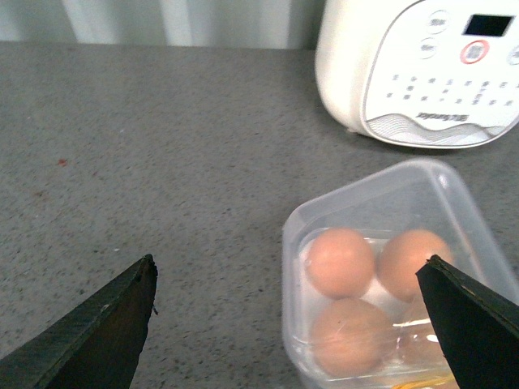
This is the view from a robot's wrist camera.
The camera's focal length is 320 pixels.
1. How far is the box at (390, 356) from my fingertips? Measure in cm. Format: JSON
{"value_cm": 8.8}
